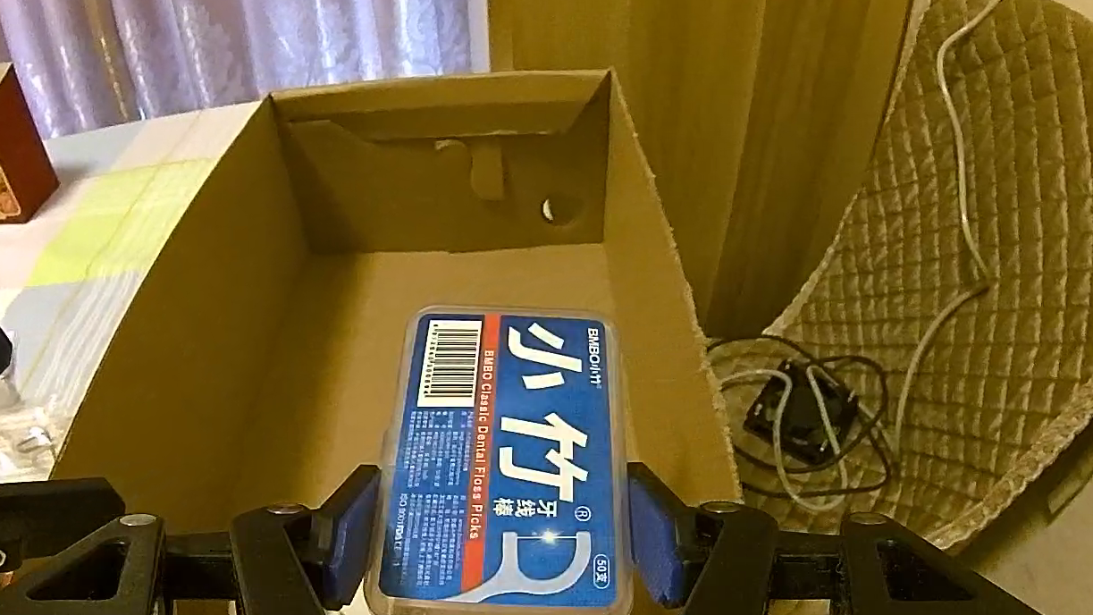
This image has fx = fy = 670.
0.09 m: is the blue label at <500, 495> wider than that?
no
How far off is the blue label at <500, 495> from whoever took this picture?
around 0.123 m
